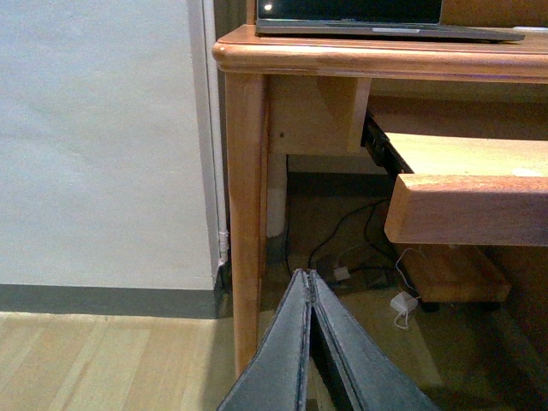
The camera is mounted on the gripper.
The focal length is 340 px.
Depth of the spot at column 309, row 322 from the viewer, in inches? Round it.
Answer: 3 inches.
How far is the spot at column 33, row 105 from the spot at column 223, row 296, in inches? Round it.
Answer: 26 inches.
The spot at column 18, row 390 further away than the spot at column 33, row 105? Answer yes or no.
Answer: Yes.
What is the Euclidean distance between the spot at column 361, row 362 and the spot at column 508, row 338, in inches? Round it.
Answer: 44 inches.
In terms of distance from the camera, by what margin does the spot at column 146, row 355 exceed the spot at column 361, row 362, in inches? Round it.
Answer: 31 inches.
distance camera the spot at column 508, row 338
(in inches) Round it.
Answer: 36 inches.
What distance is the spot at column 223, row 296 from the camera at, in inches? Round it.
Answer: 40 inches.
